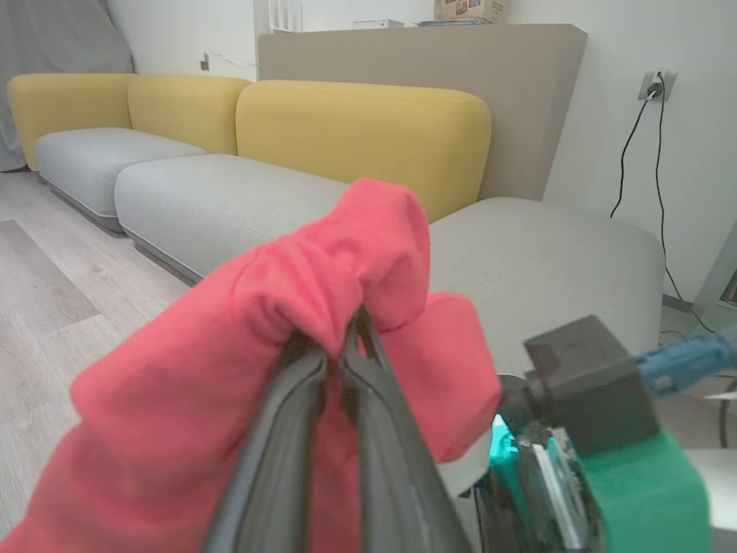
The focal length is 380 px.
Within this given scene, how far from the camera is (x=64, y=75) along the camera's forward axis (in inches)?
78.85

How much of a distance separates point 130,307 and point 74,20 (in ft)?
8.590

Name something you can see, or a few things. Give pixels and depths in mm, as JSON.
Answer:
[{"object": "seat", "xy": [545, 260], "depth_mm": 833}]

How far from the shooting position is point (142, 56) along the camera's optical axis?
2.574 m

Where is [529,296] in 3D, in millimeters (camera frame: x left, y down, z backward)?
(-284, 35, -685)

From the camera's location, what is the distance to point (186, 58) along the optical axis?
226.3cm

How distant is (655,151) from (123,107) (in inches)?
109.85

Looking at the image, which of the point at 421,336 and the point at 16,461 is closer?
the point at 421,336

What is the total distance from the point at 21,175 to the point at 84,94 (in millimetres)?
790

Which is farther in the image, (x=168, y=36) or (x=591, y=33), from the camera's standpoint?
(x=168, y=36)

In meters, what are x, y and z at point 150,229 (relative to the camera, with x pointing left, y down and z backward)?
(0.794, -0.173, -1.303)

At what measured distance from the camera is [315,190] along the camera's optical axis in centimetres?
118.5

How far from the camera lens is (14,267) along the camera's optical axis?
4.232 ft

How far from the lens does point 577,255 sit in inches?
34.45

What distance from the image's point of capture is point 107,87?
7.027ft

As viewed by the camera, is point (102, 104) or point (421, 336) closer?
point (421, 336)

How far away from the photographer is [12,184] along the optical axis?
2115mm

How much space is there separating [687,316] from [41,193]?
3132 millimetres
